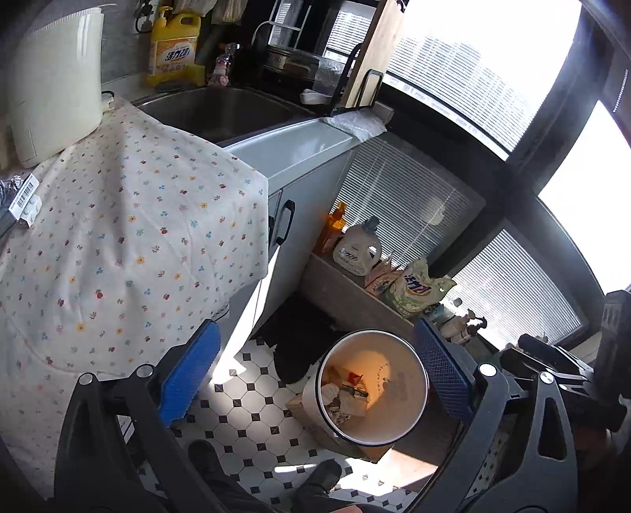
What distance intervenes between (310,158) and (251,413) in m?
0.979

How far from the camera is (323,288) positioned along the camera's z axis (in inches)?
41.36

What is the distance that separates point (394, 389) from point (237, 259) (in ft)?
1.550

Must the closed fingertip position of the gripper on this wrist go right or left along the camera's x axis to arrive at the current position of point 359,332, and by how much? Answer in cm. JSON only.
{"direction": "right", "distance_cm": 8.9}

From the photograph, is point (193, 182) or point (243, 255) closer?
point (193, 182)

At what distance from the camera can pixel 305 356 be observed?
1055 mm

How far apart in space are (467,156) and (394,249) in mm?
450

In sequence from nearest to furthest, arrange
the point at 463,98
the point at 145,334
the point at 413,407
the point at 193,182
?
the point at 145,334
the point at 193,182
the point at 413,407
the point at 463,98

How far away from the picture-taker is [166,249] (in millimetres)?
195

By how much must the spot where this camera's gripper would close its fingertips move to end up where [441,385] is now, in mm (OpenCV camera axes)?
(51, 18, -54)

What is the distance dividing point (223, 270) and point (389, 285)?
0.722 m

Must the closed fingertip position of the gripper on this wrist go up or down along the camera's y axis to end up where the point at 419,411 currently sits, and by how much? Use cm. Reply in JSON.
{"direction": "down", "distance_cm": 28.1}

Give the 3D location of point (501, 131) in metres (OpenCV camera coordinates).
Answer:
(0.544, -0.351, 0.483)

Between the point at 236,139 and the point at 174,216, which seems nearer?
the point at 174,216

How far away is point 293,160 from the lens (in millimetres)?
341

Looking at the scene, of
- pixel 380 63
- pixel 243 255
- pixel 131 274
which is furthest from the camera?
pixel 380 63

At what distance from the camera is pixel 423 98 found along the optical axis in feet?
1.845

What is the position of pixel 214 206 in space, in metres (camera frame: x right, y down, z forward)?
(-0.106, -0.049, 0.237)

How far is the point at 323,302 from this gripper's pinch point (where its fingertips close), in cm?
101.2

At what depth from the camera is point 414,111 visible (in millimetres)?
576

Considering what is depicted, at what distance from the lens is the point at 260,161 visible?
316 mm

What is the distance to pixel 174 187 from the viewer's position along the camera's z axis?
9.03 inches

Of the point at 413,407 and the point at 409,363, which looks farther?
the point at 409,363

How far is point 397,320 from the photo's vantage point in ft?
3.010

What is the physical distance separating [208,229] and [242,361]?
91.1cm

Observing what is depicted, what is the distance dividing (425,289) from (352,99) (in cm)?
65.4

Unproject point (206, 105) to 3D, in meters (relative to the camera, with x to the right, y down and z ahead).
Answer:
(-0.291, -0.393, 0.516)
